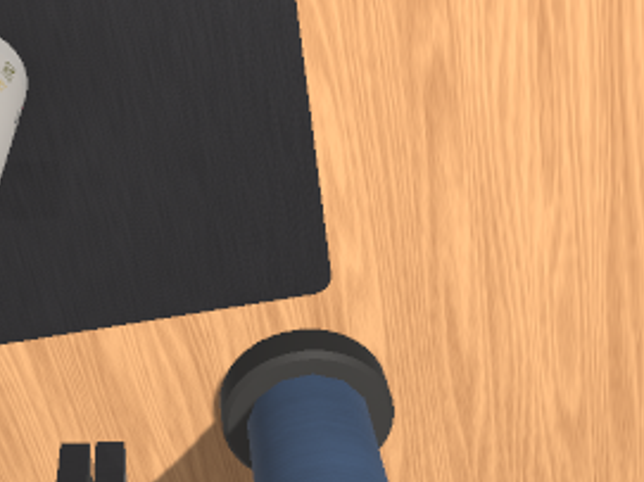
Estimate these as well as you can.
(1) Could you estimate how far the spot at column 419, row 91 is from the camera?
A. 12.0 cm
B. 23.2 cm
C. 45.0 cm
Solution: C. 45.0 cm
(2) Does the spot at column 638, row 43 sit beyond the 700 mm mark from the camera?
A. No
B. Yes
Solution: A. No
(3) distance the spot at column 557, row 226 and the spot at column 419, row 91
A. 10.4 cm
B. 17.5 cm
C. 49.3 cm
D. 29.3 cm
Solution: A. 10.4 cm
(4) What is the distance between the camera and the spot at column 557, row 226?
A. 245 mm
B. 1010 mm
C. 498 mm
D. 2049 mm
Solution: C. 498 mm
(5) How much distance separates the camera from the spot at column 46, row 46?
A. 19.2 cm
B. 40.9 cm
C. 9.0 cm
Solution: B. 40.9 cm
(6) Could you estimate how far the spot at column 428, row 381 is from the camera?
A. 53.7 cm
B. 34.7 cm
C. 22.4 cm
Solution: A. 53.7 cm
